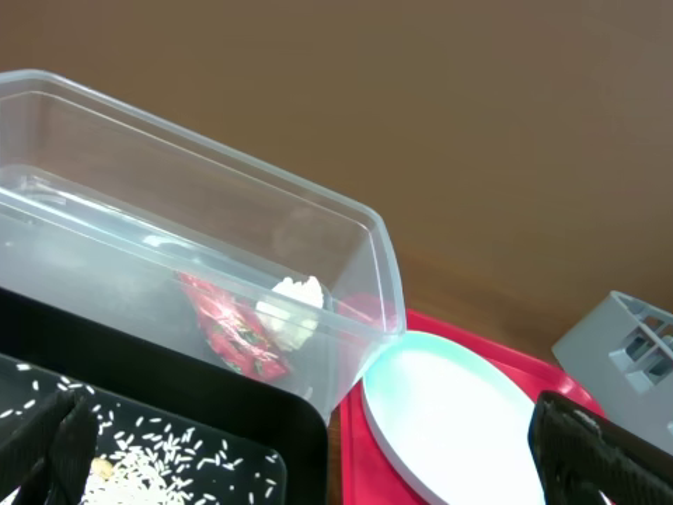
The red tray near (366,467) is positioned to the gripper's right.
Pointing the TCP at the red tray means moving it in the image down.
The remaining forward travel before the fingers are even with the plate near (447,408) is 0.215 m.
